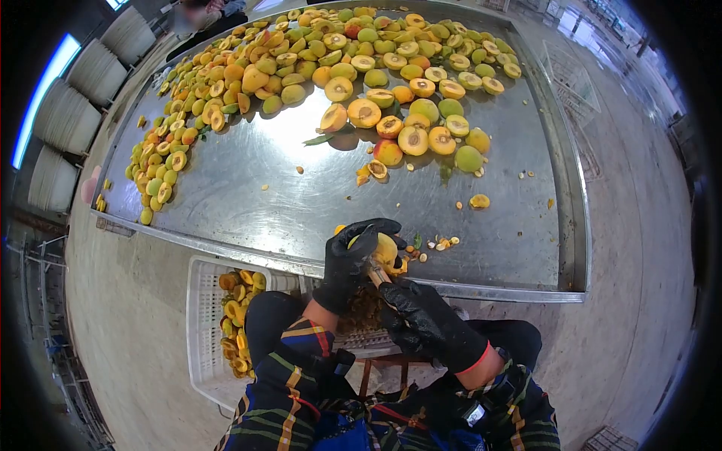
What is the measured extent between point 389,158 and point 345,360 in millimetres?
379

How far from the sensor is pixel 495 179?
0.421 m

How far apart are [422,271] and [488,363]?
0.214m

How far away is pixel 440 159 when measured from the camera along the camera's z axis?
0.451m

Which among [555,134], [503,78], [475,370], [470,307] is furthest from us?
[470,307]

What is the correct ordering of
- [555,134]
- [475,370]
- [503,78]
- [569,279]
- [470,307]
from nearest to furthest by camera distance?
1. [475,370]
2. [569,279]
3. [555,134]
4. [503,78]
5. [470,307]

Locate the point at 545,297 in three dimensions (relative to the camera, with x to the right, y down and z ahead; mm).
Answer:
(345, 119, 311)

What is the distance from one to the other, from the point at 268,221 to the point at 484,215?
44.6cm

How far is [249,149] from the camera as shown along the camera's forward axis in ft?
1.713

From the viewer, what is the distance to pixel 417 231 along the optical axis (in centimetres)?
42.3

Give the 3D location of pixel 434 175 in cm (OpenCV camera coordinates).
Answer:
(15.4, -11.7, 44.2)

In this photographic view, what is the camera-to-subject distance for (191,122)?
2.039ft

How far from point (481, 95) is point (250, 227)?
0.669 meters

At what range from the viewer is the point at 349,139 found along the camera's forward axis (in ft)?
1.596

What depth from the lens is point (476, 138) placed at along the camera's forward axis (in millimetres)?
420

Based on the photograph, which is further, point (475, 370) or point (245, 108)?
point (245, 108)

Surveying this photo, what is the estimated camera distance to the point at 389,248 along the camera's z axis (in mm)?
299

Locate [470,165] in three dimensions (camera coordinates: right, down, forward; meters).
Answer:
(0.228, -0.140, 0.418)

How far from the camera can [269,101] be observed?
531 mm

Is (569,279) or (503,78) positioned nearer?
(569,279)

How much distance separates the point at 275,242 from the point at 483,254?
418 millimetres

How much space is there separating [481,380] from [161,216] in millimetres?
881
